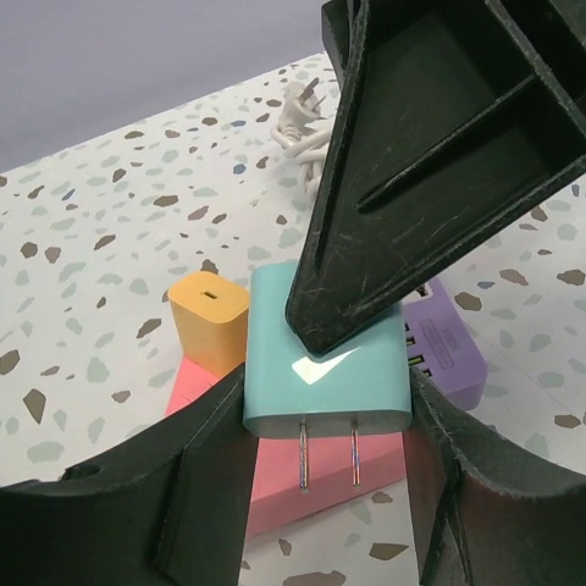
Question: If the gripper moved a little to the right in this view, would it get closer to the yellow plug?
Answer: no

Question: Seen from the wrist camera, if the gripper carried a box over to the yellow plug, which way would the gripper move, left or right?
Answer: left

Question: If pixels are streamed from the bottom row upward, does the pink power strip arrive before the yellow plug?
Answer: yes

